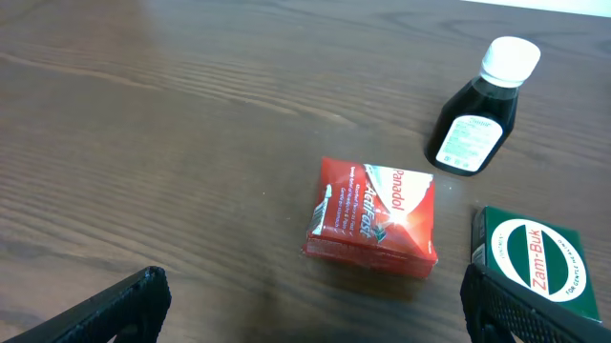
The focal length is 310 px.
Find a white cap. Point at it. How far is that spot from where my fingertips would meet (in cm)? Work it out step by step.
Where the fingertips would meet: pixel (305, 281), depth ≈ 9.5 cm
White cap: pixel (510, 61), depth ≈ 19.7 cm
Forward = object depth - fingertip depth = 19.7 - 9.5 = 10.2 cm
Right of the fingertips ≈ 13.0 cm
Down from the fingertips ≈ -10.5 cm
Distance = sqrt(forward^2 + right^2 + down^2) = sqrt(10.2^2 + 13.0^2 + (-10.5)^2) = 19.6 cm
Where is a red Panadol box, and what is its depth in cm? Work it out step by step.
Pixel: (374, 220)
Edges: (316, 203), (432, 227)
Apparent size = sqrt((432 - 316)^2 + (227 - 203)^2) = 118 px
Physical size ≈ 7.9 cm
Depth = focal length * physical size / apparent size = 310 * 7.9 / 118 = 20.8 cm
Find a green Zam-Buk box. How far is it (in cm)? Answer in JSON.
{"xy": [539, 262], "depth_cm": 19.5}
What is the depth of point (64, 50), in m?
0.39
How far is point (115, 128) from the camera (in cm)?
30.3
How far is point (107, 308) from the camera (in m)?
0.07
